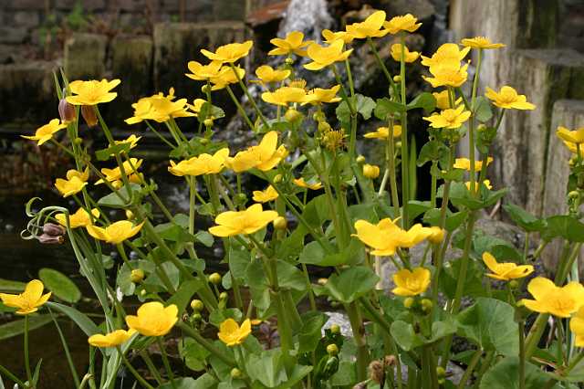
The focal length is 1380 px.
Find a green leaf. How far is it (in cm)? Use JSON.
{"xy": [490, 326], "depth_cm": 94.4}
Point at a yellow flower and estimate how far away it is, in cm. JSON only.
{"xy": [389, 236], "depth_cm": 86.7}
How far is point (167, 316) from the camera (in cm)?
87.5
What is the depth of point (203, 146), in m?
1.05
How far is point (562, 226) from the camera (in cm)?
96.5
